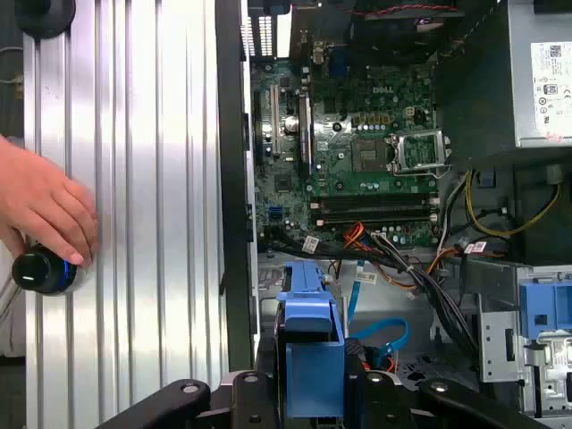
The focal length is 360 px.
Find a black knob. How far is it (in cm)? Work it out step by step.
Pixel: (40, 271)
Opposite edges: (33, 290), (54, 254)
Size in the image = sqrt((54 - 33)^2 + (290 - 254)^2) = 42 px
Physical size ≈ 4.6 cm
Distance = focal length * physical size / size in the image = 360 * 4.6 / 42 = 39.4 cm
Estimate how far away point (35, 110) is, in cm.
46.4
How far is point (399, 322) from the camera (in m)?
0.464
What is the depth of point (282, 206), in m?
0.446
